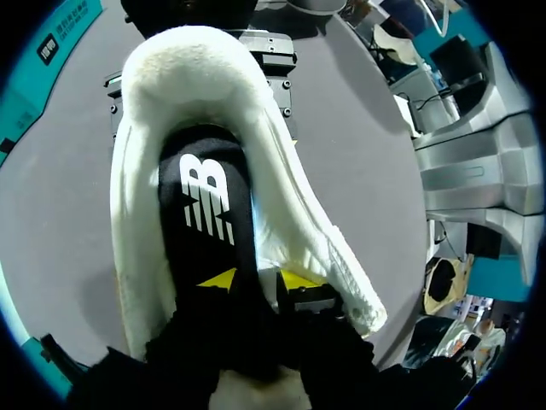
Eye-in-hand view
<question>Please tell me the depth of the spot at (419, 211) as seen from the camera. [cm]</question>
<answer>22.9 centimetres.</answer>
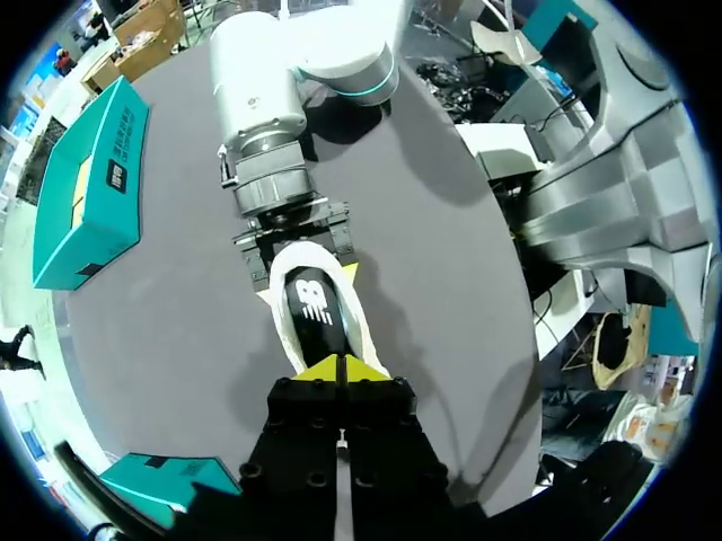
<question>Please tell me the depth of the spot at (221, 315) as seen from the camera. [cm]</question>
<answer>29.7 centimetres.</answer>
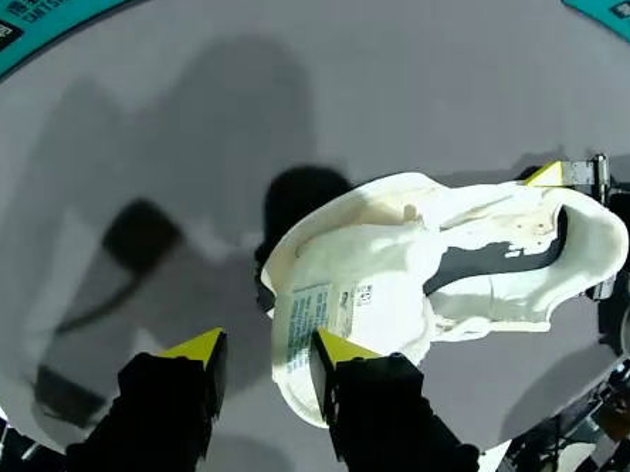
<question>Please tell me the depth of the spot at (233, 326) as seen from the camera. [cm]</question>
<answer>24.8 centimetres.</answer>
